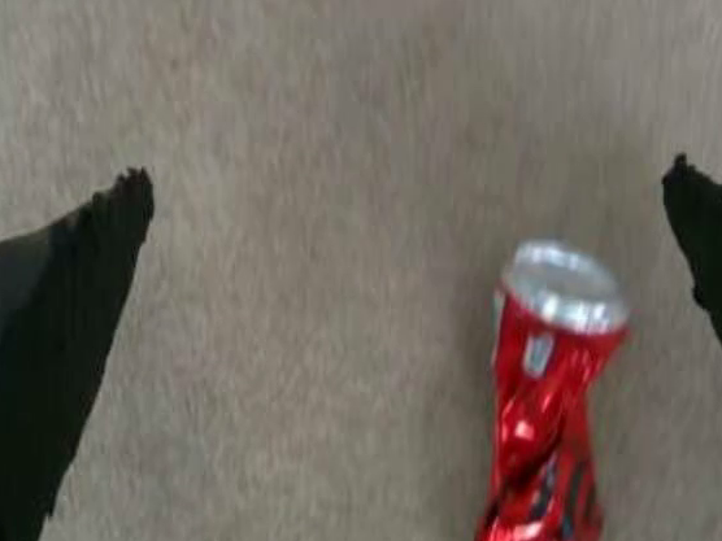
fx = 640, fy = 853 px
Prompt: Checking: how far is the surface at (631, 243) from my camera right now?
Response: Approximately 11.7 inches.

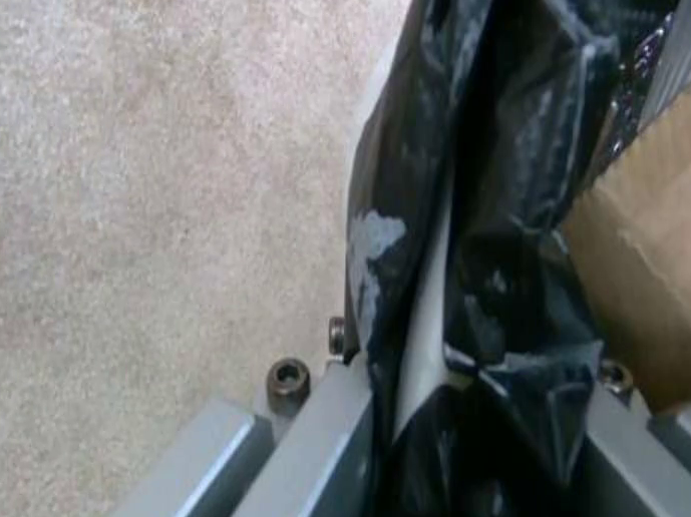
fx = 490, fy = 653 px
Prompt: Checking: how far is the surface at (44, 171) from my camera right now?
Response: Approximately 14.0 inches.

